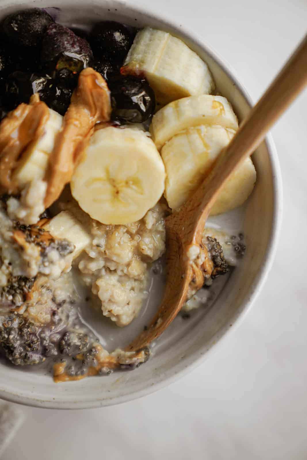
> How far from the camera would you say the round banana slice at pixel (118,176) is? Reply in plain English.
Looking through the camera, the round banana slice at pixel (118,176) is about 205 mm away.
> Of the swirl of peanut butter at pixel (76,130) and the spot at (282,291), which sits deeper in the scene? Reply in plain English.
Comparing the swirl of peanut butter at pixel (76,130) with the spot at (282,291), the object at greater depth is the spot at (282,291).
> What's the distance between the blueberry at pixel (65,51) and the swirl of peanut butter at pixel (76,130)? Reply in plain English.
The distance separating the blueberry at pixel (65,51) and the swirl of peanut butter at pixel (76,130) is roughly 28 mm.
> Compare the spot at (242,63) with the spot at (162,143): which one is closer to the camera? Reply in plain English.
Comparing how far the spot at (242,63) and the spot at (162,143) are from the camera, the nearer is the spot at (162,143).
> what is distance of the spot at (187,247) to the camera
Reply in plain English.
In this image, the depth of the spot at (187,247) is roughly 211 mm.
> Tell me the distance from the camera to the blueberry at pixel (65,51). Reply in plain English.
Measured from the camera, the blueberry at pixel (65,51) is 205 mm away.
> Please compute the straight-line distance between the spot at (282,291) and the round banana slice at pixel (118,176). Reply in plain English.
The spot at (282,291) and the round banana slice at pixel (118,176) are 92 mm apart.
